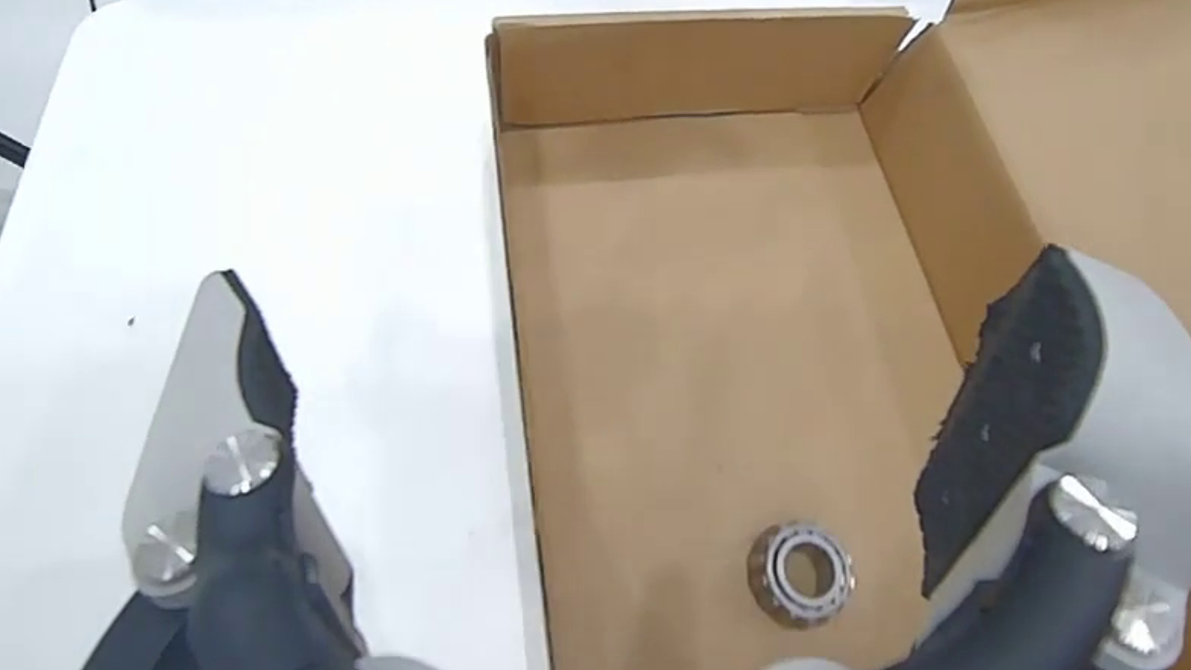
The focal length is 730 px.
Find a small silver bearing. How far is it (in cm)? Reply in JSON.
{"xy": [802, 573], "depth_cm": 27.4}
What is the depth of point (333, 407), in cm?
29.6
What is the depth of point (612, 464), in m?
0.29
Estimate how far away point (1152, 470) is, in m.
0.07
